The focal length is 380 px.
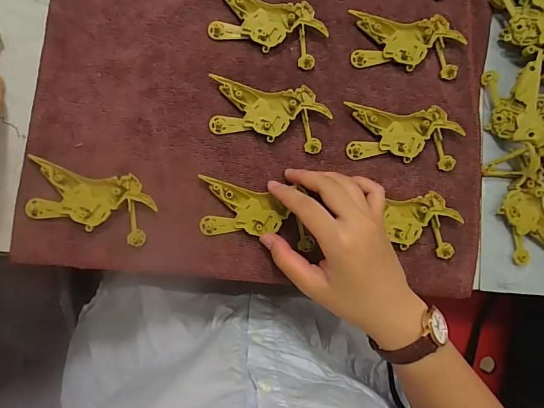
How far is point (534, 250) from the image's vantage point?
36.1 centimetres

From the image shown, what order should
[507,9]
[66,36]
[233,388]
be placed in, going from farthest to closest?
[507,9] > [66,36] > [233,388]

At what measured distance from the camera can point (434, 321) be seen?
11.41 inches

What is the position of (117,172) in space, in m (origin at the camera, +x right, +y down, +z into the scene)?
(-0.129, -0.027, 0.314)

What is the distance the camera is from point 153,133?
32.0cm

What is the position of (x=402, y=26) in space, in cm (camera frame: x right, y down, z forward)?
(11.6, -16.0, 33.9)

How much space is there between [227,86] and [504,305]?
59.5 cm

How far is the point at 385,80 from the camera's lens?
1.131 feet

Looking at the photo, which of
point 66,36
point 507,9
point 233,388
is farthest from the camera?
point 507,9

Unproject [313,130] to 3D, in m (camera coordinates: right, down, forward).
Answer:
(0.036, -0.065, 0.334)

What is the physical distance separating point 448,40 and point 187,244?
0.30m

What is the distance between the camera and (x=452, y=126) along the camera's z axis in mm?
338

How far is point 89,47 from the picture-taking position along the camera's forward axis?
31.5 cm

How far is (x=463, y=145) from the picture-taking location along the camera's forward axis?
35.0 cm

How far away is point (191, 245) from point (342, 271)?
127 mm

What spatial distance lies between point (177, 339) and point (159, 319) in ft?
0.10

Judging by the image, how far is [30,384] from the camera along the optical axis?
502 millimetres

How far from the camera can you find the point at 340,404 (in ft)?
0.89

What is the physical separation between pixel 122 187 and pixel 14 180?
0.300 feet

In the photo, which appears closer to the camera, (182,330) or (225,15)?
(225,15)

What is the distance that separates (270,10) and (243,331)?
11.45 inches

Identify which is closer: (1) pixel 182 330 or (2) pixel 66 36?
(2) pixel 66 36
